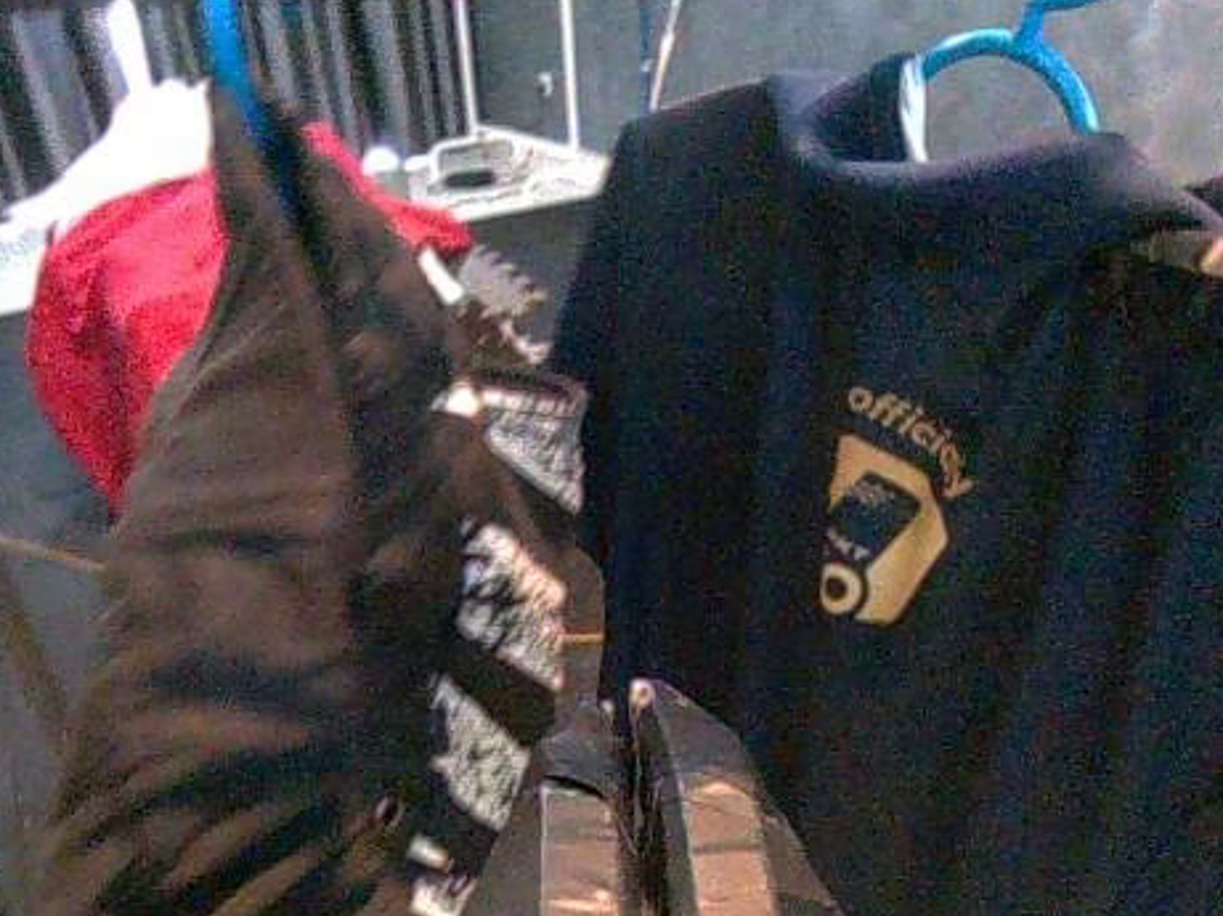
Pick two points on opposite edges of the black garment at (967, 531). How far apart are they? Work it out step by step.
True size ≈ 30.8 cm
Edge pixels: (681, 109), (1179, 843)
Apparent size = √((1179 − 681)² + (843 − 109)²) = 887 px
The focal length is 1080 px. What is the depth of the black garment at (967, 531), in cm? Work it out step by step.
Depth = focal length × true size ÷ apparent size = 1080 × 30.8 ÷ 887 = 37.5 cm
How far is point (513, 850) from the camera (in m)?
0.083
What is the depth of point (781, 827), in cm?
8.5
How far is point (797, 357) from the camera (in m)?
0.381
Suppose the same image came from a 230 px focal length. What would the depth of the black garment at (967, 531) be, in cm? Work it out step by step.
Depth = focal length × true size ÷ apparent size = 230 × 30.8 ÷ 887 = 8.0 cm
